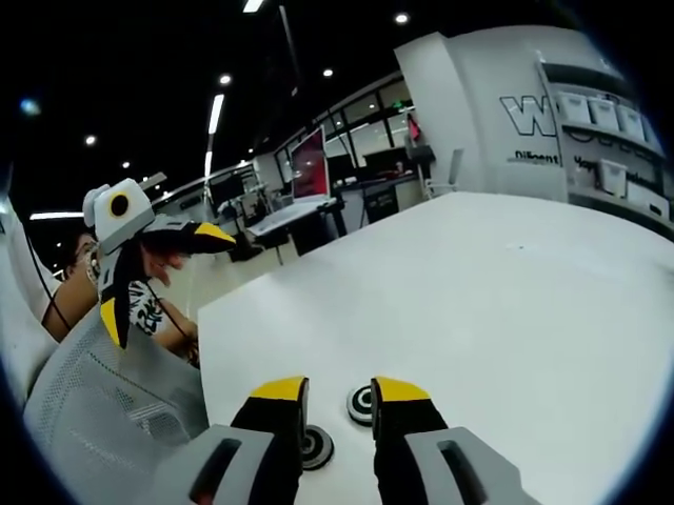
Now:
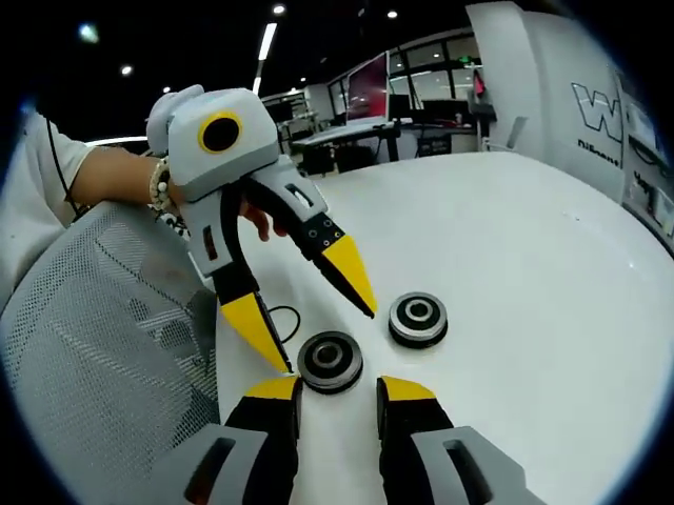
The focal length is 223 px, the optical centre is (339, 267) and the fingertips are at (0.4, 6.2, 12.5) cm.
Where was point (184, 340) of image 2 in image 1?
[174, 431]
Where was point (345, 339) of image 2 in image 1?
[316, 430]
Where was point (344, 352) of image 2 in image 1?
[316, 441]
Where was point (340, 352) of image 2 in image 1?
[313, 441]
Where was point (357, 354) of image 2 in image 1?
[326, 439]
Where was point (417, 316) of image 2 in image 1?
[369, 402]
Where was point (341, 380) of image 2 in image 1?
[318, 460]
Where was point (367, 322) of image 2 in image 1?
[331, 413]
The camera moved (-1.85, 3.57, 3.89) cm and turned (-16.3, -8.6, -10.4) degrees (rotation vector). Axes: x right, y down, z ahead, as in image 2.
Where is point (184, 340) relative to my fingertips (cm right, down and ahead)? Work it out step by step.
Same point in image 1: (174, 431)
Lens distortion: too large to triangulate
Depth by eye ~ 17.8 cm
Right of the camera ~ -15.8 cm
Down from the camera ~ 7.4 cm
Offset = (right, down, depth) - fingertips = (-15.8, 7.4, 17.8) - (0.4, 6.2, 12.5) = (-16.2, 1.2, 5.3) cm
Would the fingertips close on that exact spot? no
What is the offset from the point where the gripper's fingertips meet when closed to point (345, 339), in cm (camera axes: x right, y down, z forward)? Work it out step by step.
Same point in image 1: (316, 430)
Lens distortion: too large to triangulate
Depth by eye ~ 14.1 cm
Right of the camera = (x - centre x) * depth / focal length = (345 - 339) * 14.1 / 223 = 0.4 cm
Down from the camera = (y - centre y) * depth / focal length = (339 - 267) * 14.1 / 223 = 4.6 cm
Offset = (right, down, depth) - fingertips = (0.4, 4.6, 14.1) - (0.4, 6.2, 12.5) = (0.0, -1.6, 1.6) cm
Would the fingertips close on that exact spot? no
